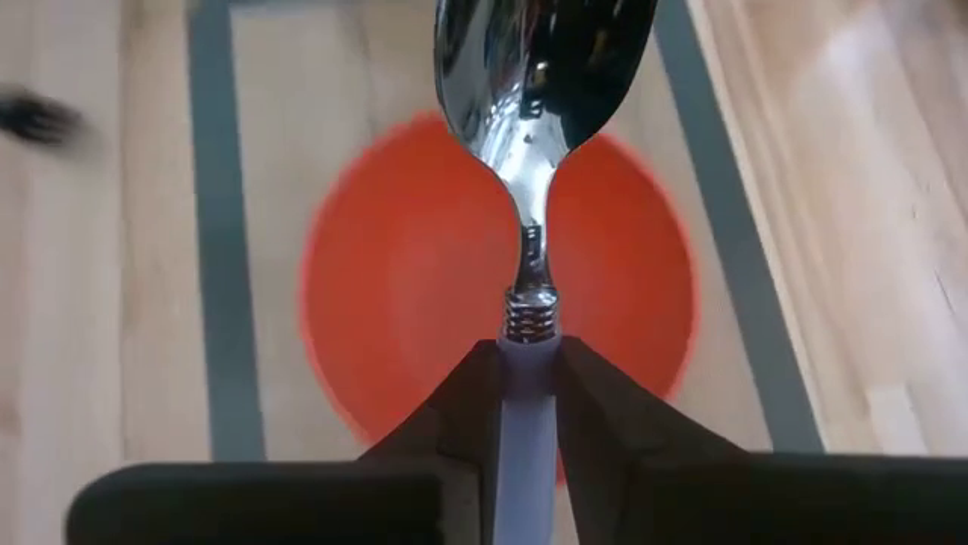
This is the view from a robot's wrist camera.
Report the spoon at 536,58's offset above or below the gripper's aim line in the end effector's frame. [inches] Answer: up 2.4 inches
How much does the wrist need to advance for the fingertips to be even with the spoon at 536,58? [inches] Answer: 0.5 inches
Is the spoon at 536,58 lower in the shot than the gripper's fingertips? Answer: no
